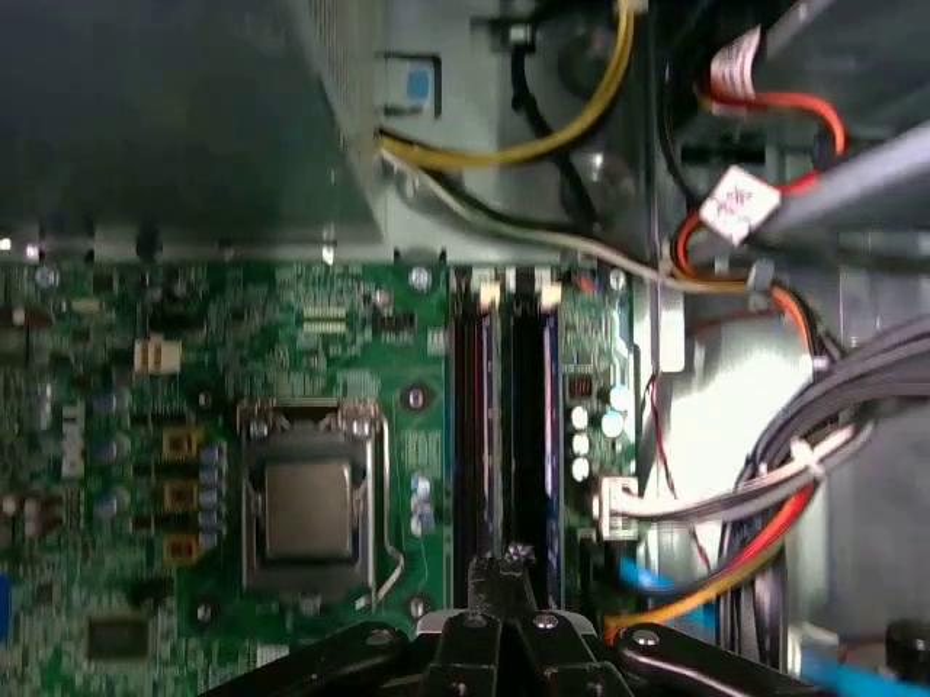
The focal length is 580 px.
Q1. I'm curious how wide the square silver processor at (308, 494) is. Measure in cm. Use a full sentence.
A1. A gripper closing on the square silver processor at (308, 494) needs an opening of about 2.9 cm.

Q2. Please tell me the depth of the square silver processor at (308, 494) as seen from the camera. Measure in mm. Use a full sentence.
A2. The distance between the lens and the square silver processor at (308, 494) is 201 mm.

